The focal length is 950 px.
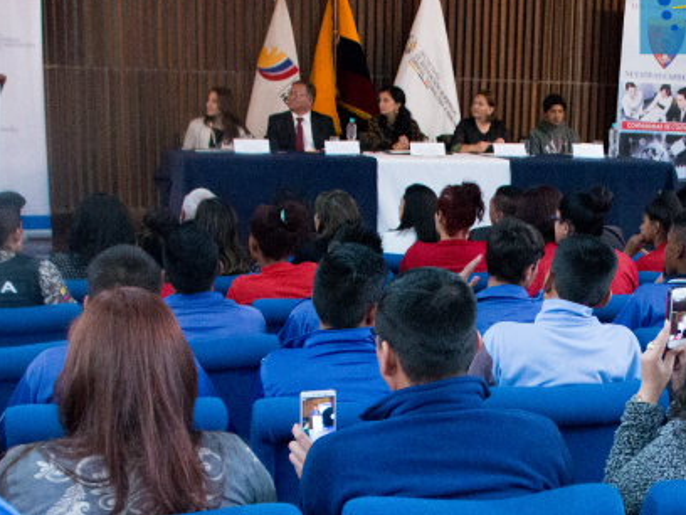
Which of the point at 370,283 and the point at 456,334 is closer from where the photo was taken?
the point at 456,334

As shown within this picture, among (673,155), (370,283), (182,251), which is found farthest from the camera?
(673,155)

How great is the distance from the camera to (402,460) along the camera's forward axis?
1530 millimetres

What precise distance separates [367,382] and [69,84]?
6.99 m

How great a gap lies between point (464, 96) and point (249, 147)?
3.13m

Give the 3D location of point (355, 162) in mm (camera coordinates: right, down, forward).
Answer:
(95, -661, 6722)

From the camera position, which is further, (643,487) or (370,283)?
(370,283)

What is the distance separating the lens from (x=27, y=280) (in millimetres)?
3404

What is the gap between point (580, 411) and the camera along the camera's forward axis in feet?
6.43

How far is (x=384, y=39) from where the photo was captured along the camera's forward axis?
9.03 meters

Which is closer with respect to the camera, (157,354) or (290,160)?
(157,354)

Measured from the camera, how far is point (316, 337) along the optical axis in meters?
2.42

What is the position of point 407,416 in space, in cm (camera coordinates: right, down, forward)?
(11, 26, 156)

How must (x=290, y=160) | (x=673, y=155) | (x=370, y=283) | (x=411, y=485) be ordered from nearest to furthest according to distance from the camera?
(x=411, y=485)
(x=370, y=283)
(x=290, y=160)
(x=673, y=155)

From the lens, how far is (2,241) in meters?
3.57

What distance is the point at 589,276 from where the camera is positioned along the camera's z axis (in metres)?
2.65

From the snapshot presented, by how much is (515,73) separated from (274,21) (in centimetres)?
239

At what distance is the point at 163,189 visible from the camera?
7574 mm

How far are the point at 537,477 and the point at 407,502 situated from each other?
344 mm

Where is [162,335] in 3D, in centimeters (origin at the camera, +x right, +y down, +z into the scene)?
(-30, 13, 161)

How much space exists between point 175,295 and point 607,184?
4.80 m

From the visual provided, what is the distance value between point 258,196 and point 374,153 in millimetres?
926

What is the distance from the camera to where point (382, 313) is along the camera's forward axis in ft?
5.95
